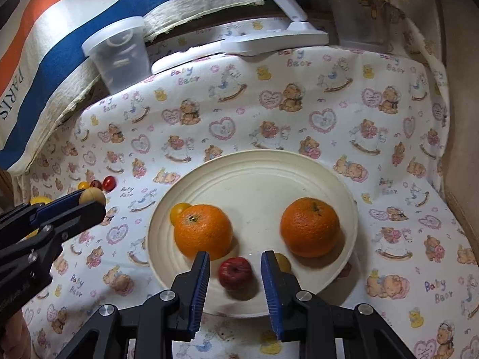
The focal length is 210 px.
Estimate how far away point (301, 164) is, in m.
0.226
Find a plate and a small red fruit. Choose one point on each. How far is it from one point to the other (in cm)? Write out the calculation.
Plate: pixel (253, 186), depth ~ 23.6 cm
Small red fruit: pixel (234, 274), depth ~ 14.1 cm
Difference across the image ~ 7.3 cm
Depth difference = 23.6 - 14.1 = 9.5 cm
Straight-line distance = sqrt(difference across the image**2 + depth difference**2) = sqrt(7.3**2 + 9.5**2) = 12.0 cm
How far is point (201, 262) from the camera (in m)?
0.099
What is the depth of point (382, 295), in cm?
12.9
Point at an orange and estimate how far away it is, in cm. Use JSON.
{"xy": [309, 222], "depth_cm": 14.1}
